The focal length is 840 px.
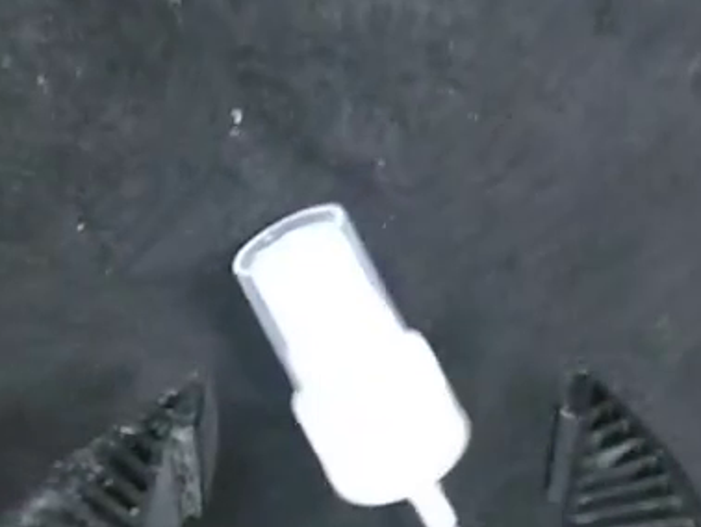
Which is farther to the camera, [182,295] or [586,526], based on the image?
[182,295]

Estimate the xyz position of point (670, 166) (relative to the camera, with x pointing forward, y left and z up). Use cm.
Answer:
(13.9, -5.0, 1.5)

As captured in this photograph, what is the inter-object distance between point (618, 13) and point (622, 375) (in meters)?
0.06

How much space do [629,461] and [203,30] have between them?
0.08m

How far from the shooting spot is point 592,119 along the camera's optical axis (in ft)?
0.44

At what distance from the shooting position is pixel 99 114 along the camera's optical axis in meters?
0.12

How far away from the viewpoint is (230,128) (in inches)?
4.91

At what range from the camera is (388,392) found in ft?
0.42

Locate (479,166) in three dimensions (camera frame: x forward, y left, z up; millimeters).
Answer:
(133, -20, 15)

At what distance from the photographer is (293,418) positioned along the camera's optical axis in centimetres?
14.3

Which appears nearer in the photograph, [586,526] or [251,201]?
[586,526]

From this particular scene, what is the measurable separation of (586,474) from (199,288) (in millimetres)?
63

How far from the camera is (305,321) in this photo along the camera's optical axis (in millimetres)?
129

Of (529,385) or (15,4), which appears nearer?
(15,4)

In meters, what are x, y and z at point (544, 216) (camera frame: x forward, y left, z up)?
(0.138, -0.031, 0.008)

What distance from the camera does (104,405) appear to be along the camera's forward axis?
0.14 meters

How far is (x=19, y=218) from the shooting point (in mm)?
123

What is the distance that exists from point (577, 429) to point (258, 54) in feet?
0.23

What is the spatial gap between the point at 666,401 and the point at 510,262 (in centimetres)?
4.1

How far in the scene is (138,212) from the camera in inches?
4.97
